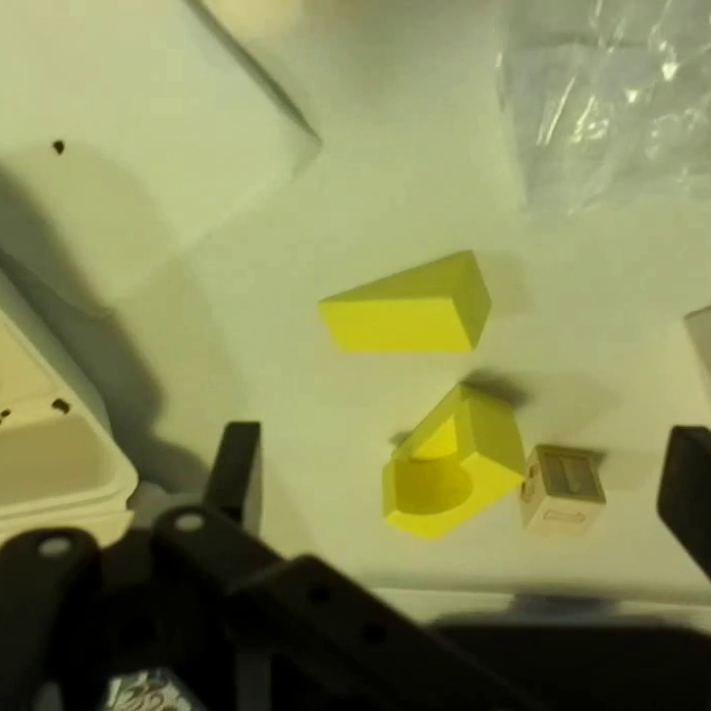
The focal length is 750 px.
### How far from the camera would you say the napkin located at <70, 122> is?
approx. 25.0 centimetres

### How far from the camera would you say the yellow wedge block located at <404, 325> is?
approx. 29.0 centimetres

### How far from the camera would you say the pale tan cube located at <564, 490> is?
approx. 34.5 centimetres

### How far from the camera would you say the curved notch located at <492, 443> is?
approx. 31.0 centimetres

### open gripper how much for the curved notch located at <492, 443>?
approx. 5.0 centimetres

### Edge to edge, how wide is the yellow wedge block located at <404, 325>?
approx. 3.3 centimetres

